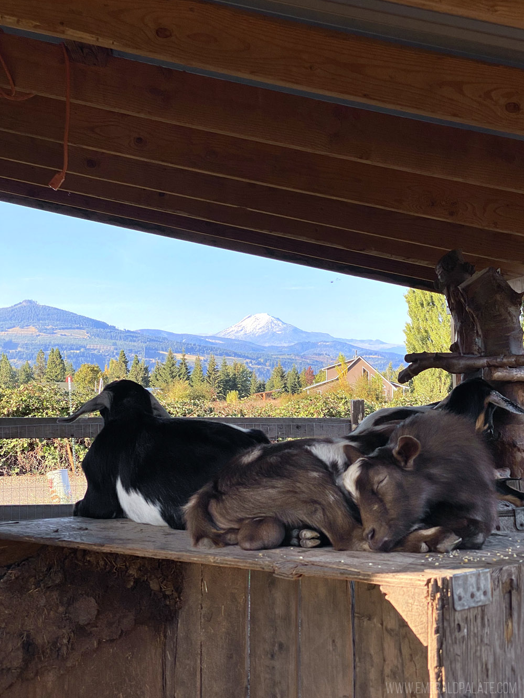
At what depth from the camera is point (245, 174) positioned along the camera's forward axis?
3406 mm

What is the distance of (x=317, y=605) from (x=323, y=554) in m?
0.34

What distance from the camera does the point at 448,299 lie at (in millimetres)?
3856

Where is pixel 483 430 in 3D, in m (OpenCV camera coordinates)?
(0.98, 0.36, 2.85)

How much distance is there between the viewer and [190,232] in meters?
4.59

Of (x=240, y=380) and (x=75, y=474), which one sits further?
(x=240, y=380)

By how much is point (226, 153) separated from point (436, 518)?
219cm

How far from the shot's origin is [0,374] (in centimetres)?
1760

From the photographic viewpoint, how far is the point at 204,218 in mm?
4156

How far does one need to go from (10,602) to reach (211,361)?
15391 mm

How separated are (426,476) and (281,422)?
2964mm

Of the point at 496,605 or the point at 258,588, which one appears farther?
the point at 258,588

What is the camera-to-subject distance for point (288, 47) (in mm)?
2275

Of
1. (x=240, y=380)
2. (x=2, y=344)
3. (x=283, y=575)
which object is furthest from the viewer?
(x=2, y=344)

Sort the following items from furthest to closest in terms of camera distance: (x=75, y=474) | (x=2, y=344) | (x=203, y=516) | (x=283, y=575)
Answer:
(x=2, y=344), (x=75, y=474), (x=203, y=516), (x=283, y=575)

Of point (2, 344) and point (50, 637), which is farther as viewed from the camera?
point (2, 344)

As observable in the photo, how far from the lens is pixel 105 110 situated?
11.0ft

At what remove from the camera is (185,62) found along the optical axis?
2.31 meters

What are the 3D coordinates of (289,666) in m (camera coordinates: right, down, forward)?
(0.09, 1.10, 2.24)

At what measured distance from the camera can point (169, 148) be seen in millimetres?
3392

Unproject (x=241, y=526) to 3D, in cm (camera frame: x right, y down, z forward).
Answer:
(-7, 59, 216)

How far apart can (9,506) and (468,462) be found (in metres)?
3.33

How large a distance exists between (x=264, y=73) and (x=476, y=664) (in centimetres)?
199
